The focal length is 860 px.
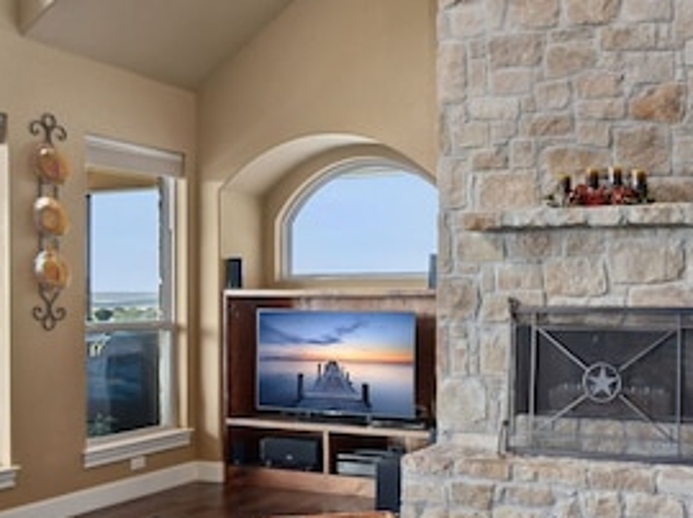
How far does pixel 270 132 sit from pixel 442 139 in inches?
55.6

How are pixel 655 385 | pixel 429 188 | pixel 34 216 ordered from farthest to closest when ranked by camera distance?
pixel 429 188 → pixel 34 216 → pixel 655 385

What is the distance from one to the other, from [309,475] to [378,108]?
235cm

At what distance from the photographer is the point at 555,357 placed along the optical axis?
437cm

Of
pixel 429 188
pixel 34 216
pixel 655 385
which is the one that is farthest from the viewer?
pixel 429 188

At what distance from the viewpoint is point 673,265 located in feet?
13.5

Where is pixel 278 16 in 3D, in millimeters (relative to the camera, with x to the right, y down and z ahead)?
(-402, -1541, 5726)

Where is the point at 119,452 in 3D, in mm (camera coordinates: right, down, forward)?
(-1337, 1178, 5364)

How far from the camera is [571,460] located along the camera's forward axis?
164 inches

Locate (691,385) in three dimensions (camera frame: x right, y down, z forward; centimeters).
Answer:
(170, 63, 402)

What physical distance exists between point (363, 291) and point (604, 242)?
1755 millimetres

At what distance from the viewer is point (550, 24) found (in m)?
4.51

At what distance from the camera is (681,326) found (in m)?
4.07

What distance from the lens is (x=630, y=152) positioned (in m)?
4.28

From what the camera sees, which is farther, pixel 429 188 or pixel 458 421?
pixel 429 188

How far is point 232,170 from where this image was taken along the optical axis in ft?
19.3

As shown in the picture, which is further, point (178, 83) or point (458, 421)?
point (178, 83)

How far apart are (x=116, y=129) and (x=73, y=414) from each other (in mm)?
1683

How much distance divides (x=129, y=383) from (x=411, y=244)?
2010mm

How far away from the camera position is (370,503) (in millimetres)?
5178

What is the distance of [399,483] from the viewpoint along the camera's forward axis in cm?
465

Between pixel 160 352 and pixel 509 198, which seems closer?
pixel 509 198

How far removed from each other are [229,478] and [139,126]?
2.34 metres
